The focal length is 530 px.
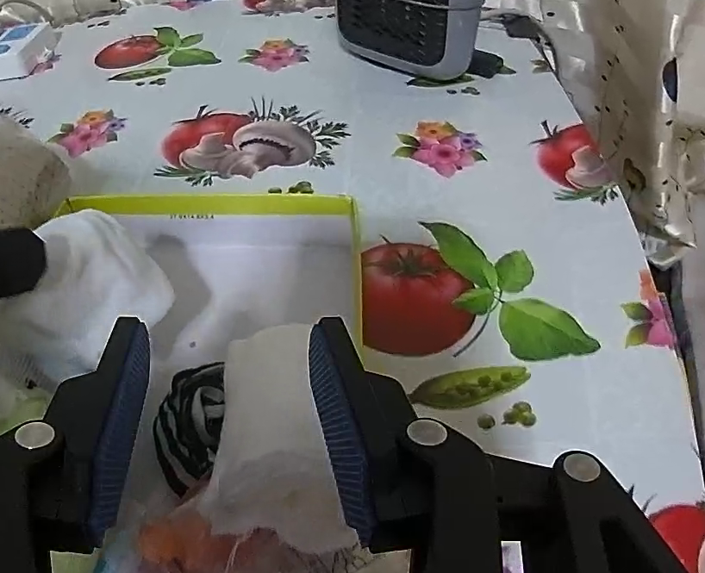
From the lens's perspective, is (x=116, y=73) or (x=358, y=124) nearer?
(x=358, y=124)

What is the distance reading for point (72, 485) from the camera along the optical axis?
0.225ft

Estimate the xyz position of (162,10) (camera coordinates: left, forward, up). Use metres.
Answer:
(0.190, 0.472, 0.287)

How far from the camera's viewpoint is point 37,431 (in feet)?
0.24

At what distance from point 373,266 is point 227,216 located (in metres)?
0.08

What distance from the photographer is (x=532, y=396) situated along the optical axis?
21.9cm

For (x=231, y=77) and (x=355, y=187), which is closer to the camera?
(x=355, y=187)

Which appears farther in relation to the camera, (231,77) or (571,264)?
(231,77)

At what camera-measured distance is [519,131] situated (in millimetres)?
339

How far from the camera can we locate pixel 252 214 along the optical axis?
0.819 ft

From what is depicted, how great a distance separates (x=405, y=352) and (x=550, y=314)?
0.07 meters

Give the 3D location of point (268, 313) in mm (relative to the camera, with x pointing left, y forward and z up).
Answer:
(38, 241, -12)

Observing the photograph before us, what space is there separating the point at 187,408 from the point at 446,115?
0.26m

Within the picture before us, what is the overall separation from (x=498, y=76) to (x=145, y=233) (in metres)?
0.29

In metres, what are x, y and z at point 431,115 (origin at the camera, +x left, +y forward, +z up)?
(-0.057, 0.348, 0.113)

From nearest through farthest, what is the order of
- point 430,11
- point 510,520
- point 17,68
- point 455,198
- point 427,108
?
point 510,520 → point 455,198 → point 430,11 → point 427,108 → point 17,68

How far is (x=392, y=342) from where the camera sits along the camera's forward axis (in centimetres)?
23.7

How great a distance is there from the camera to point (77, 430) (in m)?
0.08

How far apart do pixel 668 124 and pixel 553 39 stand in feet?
0.50

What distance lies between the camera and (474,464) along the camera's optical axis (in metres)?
0.08

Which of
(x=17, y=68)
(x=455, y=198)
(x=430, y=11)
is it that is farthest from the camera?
(x=17, y=68)

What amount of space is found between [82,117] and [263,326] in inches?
9.47

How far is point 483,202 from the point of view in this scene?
11.61 inches
